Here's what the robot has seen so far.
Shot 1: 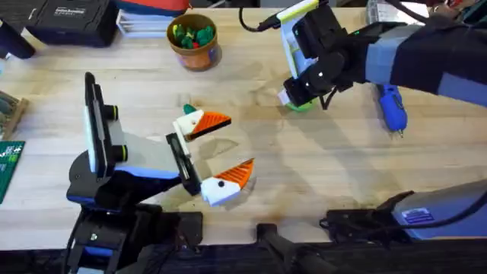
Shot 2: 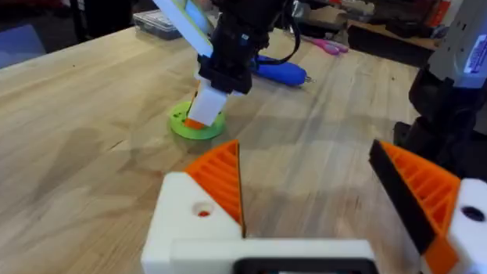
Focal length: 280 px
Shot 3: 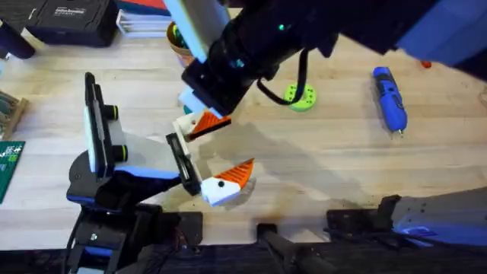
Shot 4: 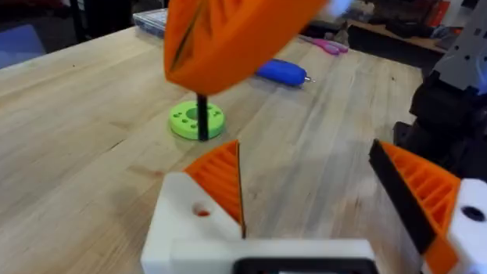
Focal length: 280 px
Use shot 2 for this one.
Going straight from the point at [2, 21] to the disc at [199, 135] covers 3329 millimeters.
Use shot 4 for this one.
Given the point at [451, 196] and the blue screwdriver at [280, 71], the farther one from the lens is the blue screwdriver at [280, 71].
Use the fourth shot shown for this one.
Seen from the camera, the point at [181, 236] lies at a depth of 135 millimeters.
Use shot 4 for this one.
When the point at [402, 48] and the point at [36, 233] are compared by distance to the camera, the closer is the point at [36, 233].
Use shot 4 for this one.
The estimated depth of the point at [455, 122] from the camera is 369 millimeters.
